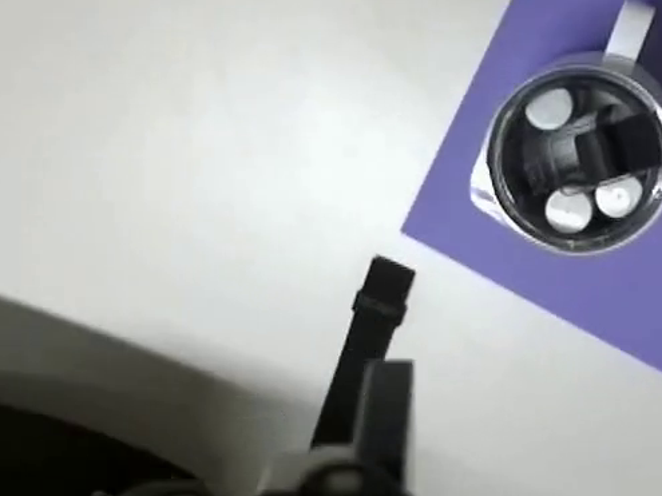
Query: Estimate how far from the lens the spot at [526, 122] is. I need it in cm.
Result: 43.7 centimeters
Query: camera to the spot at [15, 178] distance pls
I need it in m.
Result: 0.630 meters
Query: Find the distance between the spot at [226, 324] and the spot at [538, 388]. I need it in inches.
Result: 7.7 inches
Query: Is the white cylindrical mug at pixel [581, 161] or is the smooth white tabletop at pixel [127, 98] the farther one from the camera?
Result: The smooth white tabletop
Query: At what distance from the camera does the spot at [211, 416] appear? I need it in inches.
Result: 25.0 inches
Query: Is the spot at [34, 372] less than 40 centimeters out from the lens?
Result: No
